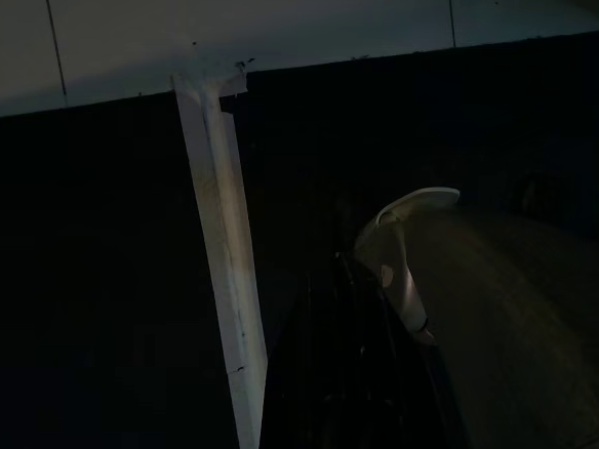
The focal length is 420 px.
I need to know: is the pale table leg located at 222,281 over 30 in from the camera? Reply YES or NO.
NO.
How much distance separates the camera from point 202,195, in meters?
0.576 m.
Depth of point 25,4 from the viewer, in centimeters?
54.3 cm.
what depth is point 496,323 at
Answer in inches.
5.0 in.
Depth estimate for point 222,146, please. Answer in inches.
22.4 in.
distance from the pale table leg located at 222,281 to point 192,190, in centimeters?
13.5 cm.
